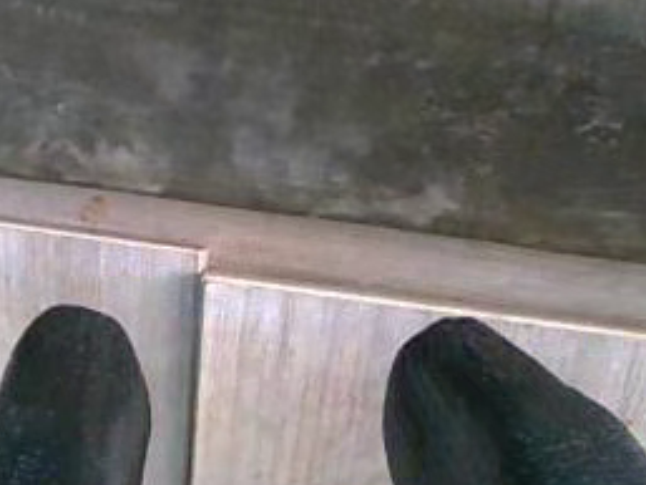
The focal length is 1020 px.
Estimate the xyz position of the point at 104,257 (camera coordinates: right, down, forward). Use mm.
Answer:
(-62, 4, 283)

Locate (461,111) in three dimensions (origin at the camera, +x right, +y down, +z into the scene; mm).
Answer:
(32, -31, 252)

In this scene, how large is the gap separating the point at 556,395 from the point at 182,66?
181 mm

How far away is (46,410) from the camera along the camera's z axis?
0.079 metres

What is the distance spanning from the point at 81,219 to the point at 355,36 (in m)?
0.093

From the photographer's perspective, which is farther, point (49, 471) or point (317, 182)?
point (317, 182)

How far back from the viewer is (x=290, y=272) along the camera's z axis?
281 mm

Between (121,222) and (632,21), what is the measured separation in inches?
5.40

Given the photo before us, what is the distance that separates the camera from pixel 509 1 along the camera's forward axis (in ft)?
0.778

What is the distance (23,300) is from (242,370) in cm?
6.8

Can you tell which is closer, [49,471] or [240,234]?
[49,471]

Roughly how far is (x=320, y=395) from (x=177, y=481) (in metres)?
0.064

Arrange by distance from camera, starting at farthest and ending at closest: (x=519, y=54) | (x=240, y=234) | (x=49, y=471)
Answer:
(x=240, y=234) > (x=519, y=54) > (x=49, y=471)

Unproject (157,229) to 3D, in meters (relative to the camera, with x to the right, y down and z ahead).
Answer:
(-0.046, -0.003, 0.280)

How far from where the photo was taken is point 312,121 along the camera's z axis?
0.838 feet

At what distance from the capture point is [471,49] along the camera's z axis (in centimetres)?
24.4

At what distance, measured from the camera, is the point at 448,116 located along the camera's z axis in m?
0.252

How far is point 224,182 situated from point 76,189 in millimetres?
43

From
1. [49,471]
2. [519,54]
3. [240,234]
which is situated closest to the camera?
[49,471]

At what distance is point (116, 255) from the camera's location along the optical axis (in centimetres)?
28.2

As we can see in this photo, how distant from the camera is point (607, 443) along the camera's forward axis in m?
0.078

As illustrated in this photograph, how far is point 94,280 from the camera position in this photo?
0.942ft

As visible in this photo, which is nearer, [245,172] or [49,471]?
[49,471]
